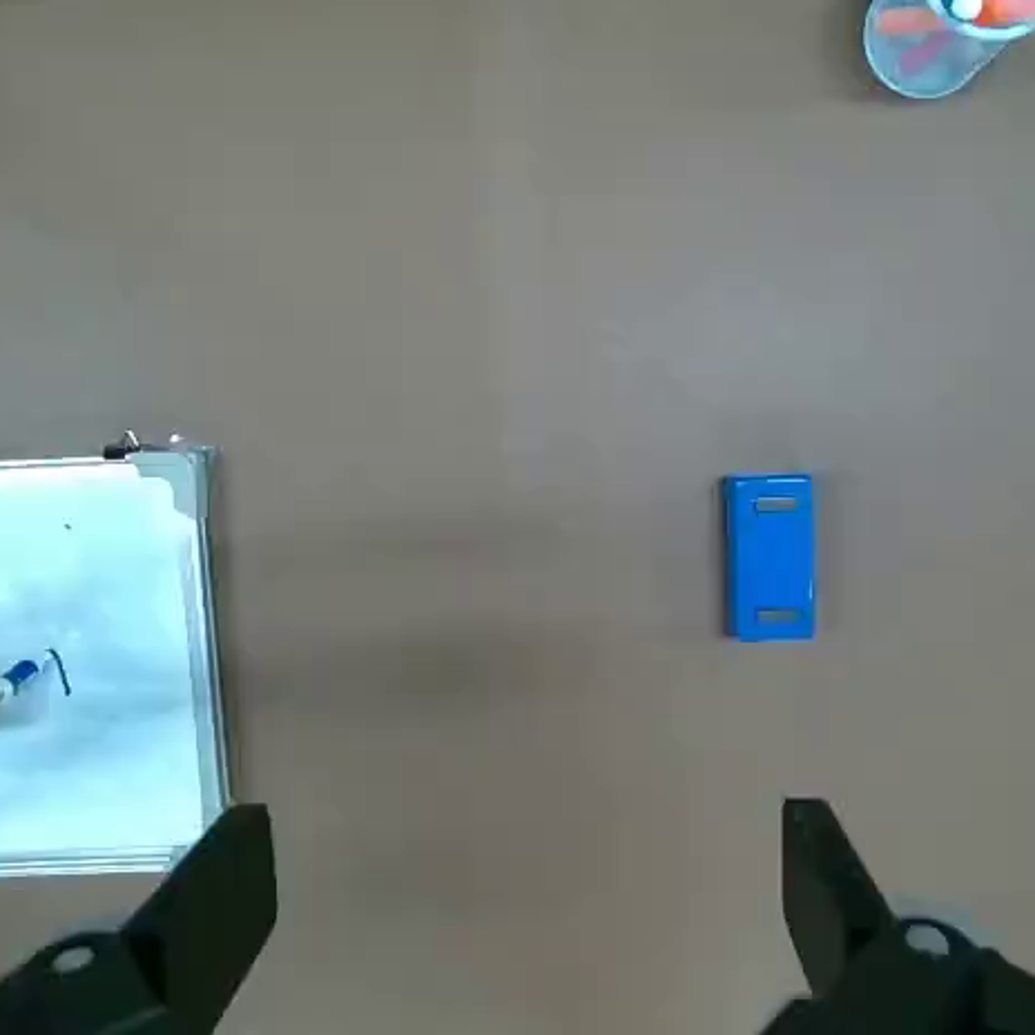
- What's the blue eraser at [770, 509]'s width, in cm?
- Close to 5.6 centimeters.
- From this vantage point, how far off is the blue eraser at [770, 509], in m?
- 0.554 meters, roughly.
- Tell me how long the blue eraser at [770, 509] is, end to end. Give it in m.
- Estimated 0.107 meters.
